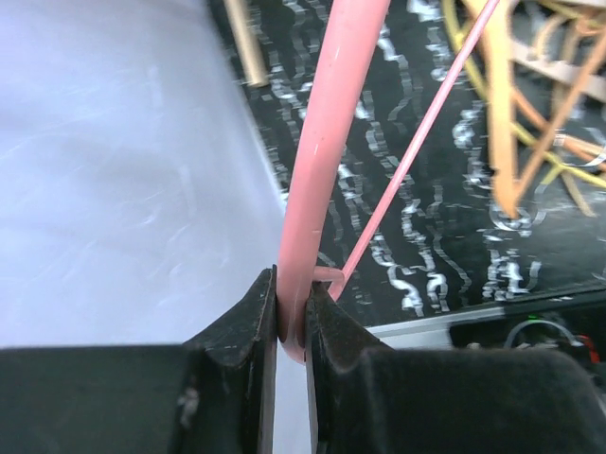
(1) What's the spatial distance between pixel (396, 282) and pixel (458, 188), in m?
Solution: Around 0.147 m.
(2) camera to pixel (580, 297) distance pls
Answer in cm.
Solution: Depth: 41.4 cm.
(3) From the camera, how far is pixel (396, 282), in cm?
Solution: It's 50.2 cm away.
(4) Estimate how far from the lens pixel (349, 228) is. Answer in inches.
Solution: 20.1 in.
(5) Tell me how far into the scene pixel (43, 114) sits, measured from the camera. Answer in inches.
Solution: About 12.0 in.
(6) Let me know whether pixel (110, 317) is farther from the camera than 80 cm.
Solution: no
